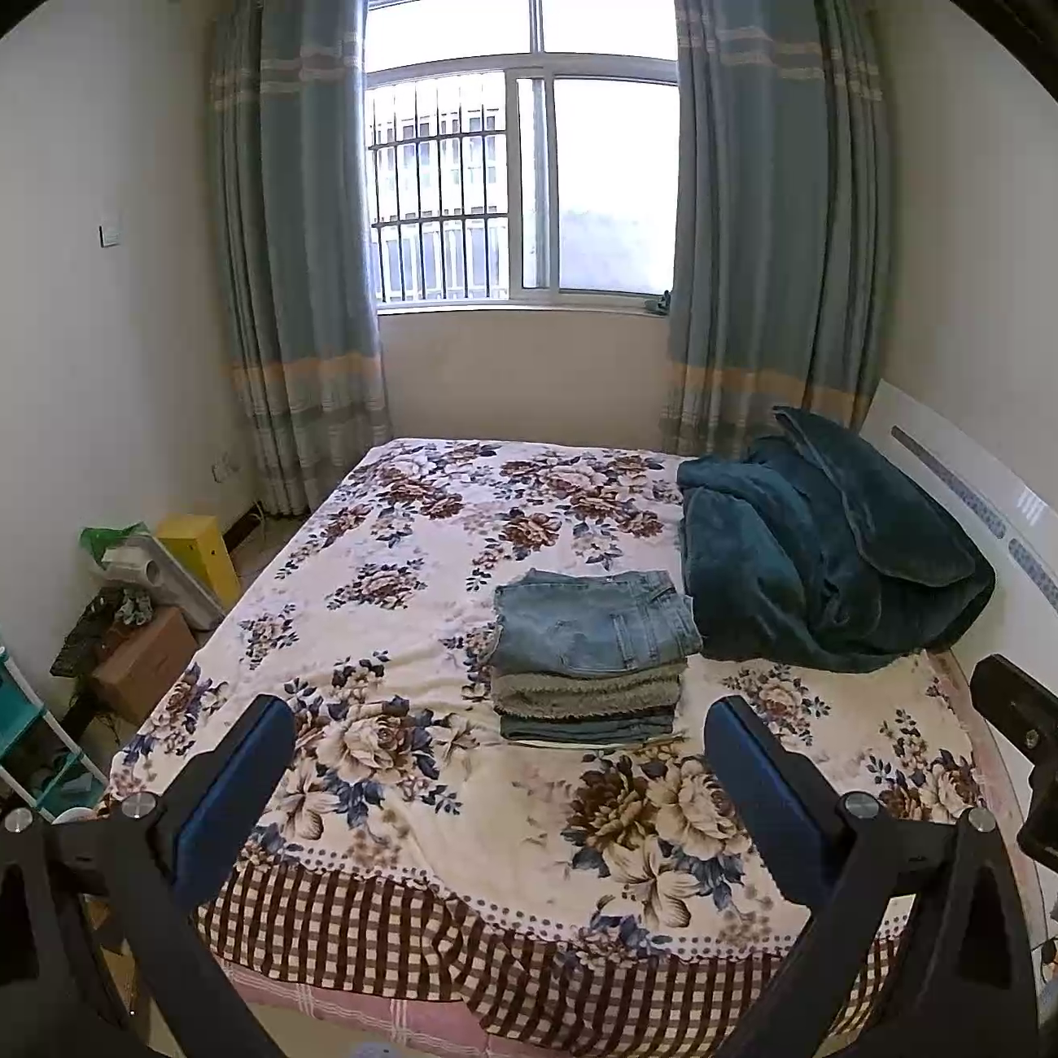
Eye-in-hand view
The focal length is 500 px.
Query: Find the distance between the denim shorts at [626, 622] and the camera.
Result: 826 millimetres.
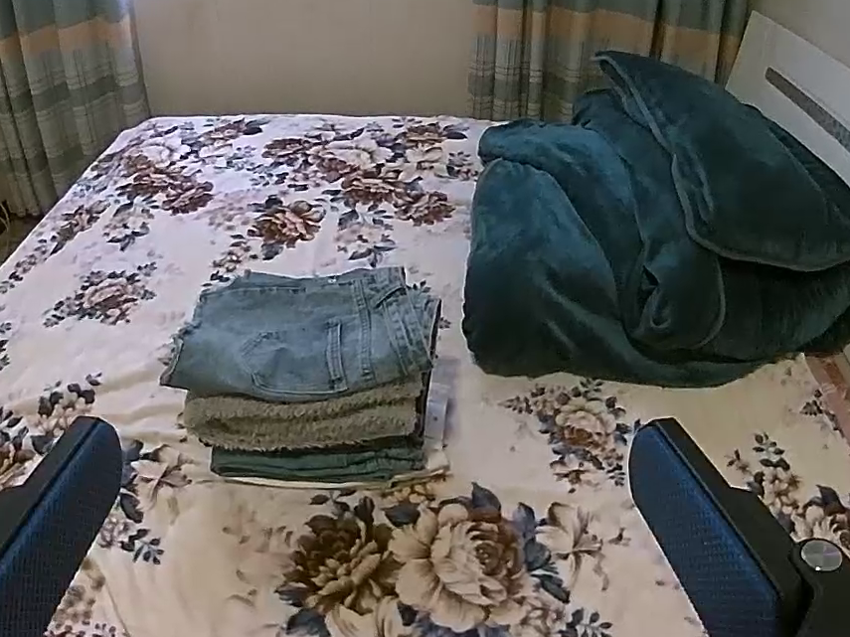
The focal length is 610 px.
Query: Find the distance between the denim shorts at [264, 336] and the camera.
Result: 850 millimetres.
